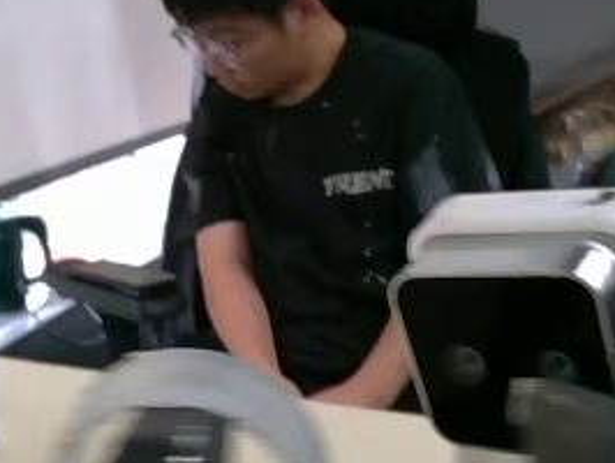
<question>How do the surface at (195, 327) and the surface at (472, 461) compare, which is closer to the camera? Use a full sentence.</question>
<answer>Of the surface at (472, 461) and the surface at (195, 327), the one nearer the lens is the surface at (472, 461).</answer>
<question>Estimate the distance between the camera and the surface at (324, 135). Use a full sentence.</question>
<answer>The distance between the lens and the surface at (324, 135) is 46.2 in.</answer>
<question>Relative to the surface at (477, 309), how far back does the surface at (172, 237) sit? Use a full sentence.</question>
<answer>The depth of the surface at (172, 237) exceeds that of the surface at (477, 309) by 44.3 in.</answer>
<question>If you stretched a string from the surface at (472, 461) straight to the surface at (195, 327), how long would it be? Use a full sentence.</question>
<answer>The Euclidean distance from the surface at (472, 461) to the surface at (195, 327) measures 41.3 in.</answer>
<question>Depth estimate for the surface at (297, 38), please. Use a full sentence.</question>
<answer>In this image, the depth of the surface at (297, 38) is roughly 44.9 in.</answer>
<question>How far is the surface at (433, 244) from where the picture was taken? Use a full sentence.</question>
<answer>The surface at (433, 244) appears at a camera distance of 7.0 in.</answer>
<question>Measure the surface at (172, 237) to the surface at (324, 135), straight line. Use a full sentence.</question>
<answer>The distance from the surface at (172, 237) to the surface at (324, 135) is 10.8 in.</answer>
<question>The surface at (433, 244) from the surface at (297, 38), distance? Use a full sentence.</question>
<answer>The vector from the surface at (433, 244) to the surface at (297, 38) has a length of 39.0 in.</answer>
